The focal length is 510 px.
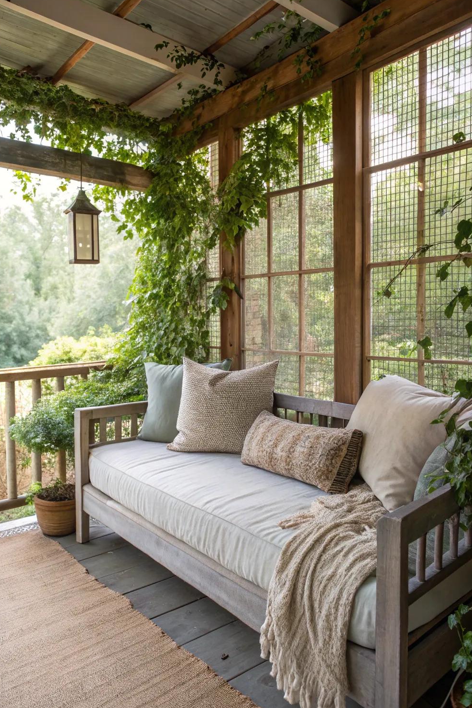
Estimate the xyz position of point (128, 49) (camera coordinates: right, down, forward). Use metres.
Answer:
(-0.58, -1.64, 2.75)

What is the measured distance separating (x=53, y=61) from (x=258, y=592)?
3134mm

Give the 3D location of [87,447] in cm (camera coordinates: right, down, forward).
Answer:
(-83, 52, 288)

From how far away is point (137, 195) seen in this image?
3.81 metres

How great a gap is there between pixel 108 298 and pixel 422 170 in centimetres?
935

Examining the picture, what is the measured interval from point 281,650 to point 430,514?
0.59m

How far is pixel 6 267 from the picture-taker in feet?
33.9

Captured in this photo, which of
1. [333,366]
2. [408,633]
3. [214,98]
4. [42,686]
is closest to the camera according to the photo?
[408,633]

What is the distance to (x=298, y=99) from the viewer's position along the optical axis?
9.10 ft

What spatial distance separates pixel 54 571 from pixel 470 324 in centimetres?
222

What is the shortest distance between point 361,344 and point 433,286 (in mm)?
446

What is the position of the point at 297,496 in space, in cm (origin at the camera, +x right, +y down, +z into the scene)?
(24, 56, 200)

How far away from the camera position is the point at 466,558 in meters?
1.48

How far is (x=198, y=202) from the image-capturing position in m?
3.42

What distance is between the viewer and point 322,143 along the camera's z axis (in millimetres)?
2697

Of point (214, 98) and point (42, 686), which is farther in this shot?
point (214, 98)

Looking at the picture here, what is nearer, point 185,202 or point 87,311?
point 185,202

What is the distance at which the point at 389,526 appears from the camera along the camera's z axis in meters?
1.21

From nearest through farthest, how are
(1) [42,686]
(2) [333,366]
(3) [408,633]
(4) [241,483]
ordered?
(3) [408,633] → (1) [42,686] → (4) [241,483] → (2) [333,366]

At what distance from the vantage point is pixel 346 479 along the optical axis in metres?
2.06

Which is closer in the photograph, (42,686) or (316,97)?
(42,686)

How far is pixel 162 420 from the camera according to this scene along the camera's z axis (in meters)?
2.93

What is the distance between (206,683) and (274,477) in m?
0.82
